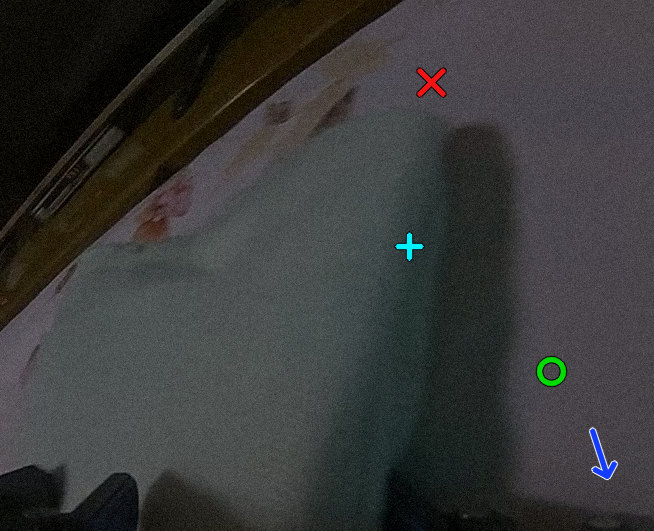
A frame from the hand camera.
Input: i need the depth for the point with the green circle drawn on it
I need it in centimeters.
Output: 14.2
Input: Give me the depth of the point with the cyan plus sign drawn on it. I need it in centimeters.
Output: 15.5
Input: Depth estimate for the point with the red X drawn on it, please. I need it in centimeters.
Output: 25.1
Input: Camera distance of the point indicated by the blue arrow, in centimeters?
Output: 11.7
